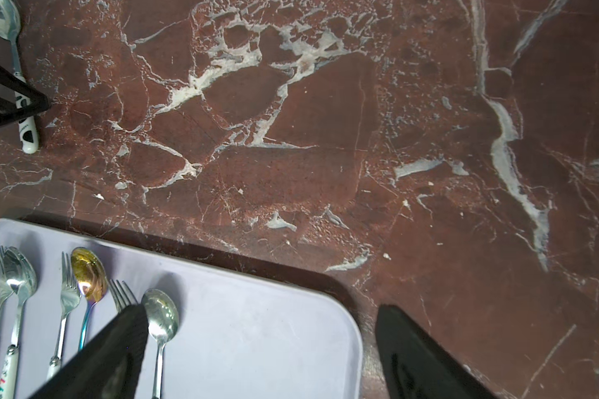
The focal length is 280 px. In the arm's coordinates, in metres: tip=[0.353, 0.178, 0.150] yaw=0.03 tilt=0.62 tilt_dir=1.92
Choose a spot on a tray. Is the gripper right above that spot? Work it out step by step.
Tray: at (254, 368)
Spot straight below the gripper: (297, 249)
Offset right in the image ≈ -0.036 m
Offset up in the image ≈ -0.090 m
Image right, in the arm's axes = (cos(yaw), sin(yaw)) = (cos(0.03), sin(0.03)) = (1.000, 0.030)
Image up, in the arm's axes = (-sin(yaw), cos(yaw)) = (-0.030, 1.000)
Move = offset right · image right + offset up · image up = -0.036 · (1.000, 0.030) + (-0.090) · (-0.030, 1.000) = (-0.033, -0.091) m
Target = tip + move = (0.353, 0.178) + (-0.033, -0.091) = (0.320, 0.087) m
Length of the move = √((-0.033)² + (-0.091)²) = 0.097 m
Lined up (within 0.02 m)? 0.097 ≥ 0.02, so no
